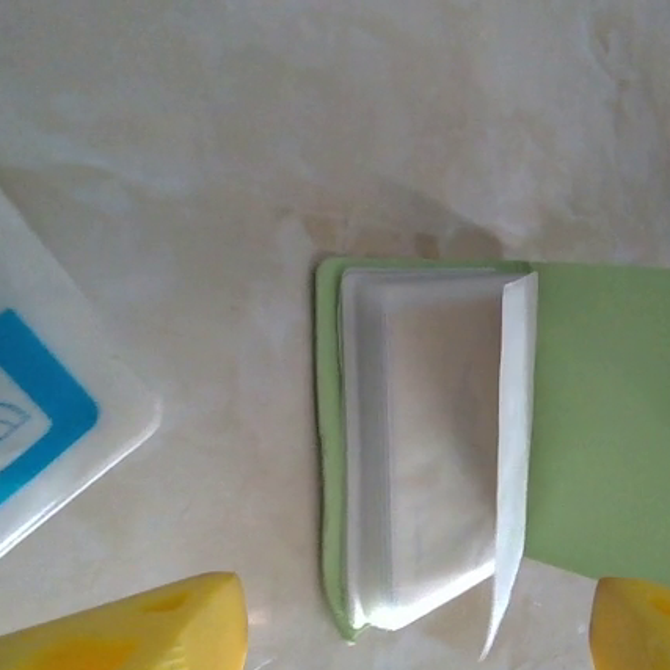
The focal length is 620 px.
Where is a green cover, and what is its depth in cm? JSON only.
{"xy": [662, 364], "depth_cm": 16.9}
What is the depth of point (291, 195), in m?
0.143
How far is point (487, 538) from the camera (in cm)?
19.3
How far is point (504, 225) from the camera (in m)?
0.197
